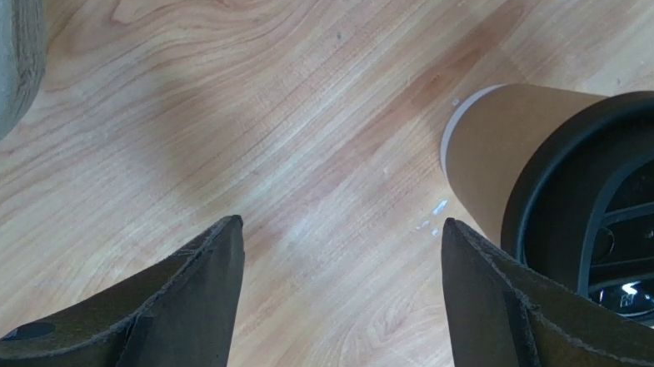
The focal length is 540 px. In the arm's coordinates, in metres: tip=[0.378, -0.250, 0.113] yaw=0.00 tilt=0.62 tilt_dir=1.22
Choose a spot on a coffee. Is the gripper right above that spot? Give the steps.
Coffee: pixel (504, 156)
Where the gripper would land: (290, 143)
Error right in the picture ≈ 0.064 m
Error up in the picture ≈ 0.011 m (as if seen from straight overhead; perspective puts the point's pixel below the landing spot)
Picture right, in the arm's axes = (cos(yaw), sin(yaw)) = (cos(0.00), sin(0.00)) = (1.000, 0.000)
Picture up, in the arm's axes = (-sin(yaw), cos(yaw)) = (0.000, 1.000)
Move = error right · picture right + error up · picture up = 0.064 · (1.000, 0.000) + 0.011 · (0.000, 1.000) = (0.064, 0.011) m
Goal = tip + move = (0.378, -0.250) + (0.064, 0.011) = (0.442, -0.239) m
Length of the move = √(0.064² + 0.011²) = 0.065 m
Lined up (within 0.02 m)? 0.065 ≥ 0.02, so no
